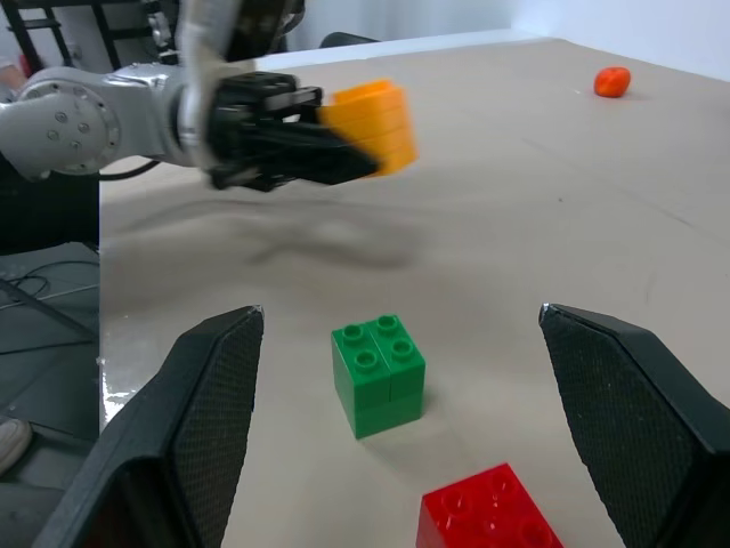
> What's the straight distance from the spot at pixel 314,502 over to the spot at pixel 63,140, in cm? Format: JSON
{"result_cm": 24.3}
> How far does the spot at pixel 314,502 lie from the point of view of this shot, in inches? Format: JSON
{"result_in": 6.6}
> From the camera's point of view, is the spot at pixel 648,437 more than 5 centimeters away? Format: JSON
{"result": true}
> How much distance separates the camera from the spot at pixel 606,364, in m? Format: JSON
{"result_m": 0.077}
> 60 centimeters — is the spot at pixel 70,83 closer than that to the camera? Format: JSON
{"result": true}
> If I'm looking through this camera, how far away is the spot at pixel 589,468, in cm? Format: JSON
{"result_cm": 8.4}
